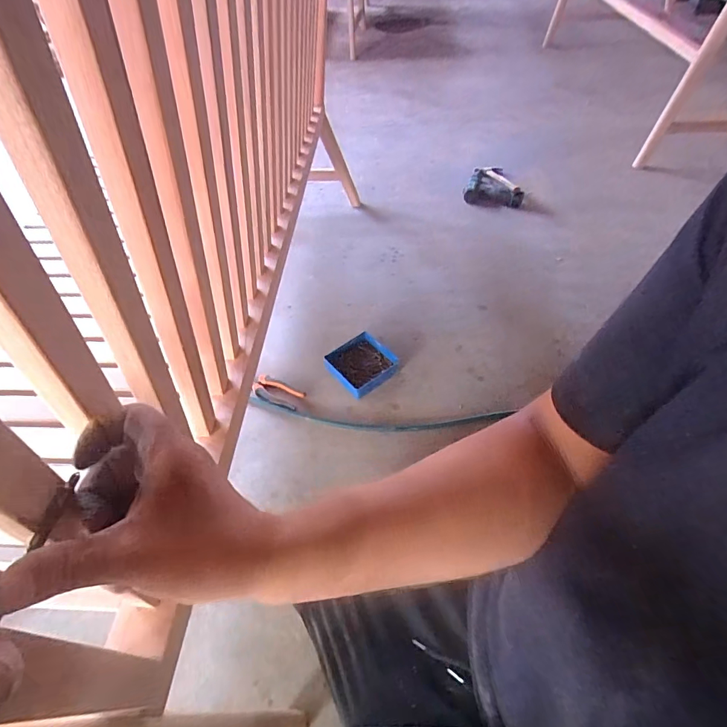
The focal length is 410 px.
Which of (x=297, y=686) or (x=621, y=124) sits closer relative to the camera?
(x=297, y=686)

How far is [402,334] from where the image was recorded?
1106mm

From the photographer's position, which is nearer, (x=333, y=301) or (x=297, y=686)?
(x=297, y=686)

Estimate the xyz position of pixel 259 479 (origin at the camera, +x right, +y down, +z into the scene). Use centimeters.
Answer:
(-22.4, 25.0, 89.2)

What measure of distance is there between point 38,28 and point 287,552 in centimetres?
27.7

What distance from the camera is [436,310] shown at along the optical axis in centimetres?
117.4

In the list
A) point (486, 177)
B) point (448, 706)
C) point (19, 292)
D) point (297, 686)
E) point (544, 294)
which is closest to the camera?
point (19, 292)

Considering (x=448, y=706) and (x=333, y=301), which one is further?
(x=333, y=301)

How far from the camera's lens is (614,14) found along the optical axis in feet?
6.51

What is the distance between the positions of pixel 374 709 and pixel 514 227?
1.36 metres

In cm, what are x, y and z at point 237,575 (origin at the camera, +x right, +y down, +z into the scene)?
(-6.9, 11.6, 22.6)

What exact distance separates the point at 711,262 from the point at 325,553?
0.26 m

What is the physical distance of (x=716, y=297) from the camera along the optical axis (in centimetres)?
20.5

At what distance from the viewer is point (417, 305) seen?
1.20 m

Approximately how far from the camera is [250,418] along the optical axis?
953 millimetres

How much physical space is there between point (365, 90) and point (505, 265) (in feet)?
5.99

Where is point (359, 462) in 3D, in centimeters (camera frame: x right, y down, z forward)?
(-0.9, 21.5, 89.9)

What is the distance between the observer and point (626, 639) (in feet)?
0.81

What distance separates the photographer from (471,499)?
0.910ft

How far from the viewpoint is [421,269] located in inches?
51.60

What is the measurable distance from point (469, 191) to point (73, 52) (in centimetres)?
141.0

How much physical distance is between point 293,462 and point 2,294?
757mm

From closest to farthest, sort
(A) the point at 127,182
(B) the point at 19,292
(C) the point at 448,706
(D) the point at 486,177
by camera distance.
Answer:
(B) the point at 19,292, (A) the point at 127,182, (C) the point at 448,706, (D) the point at 486,177
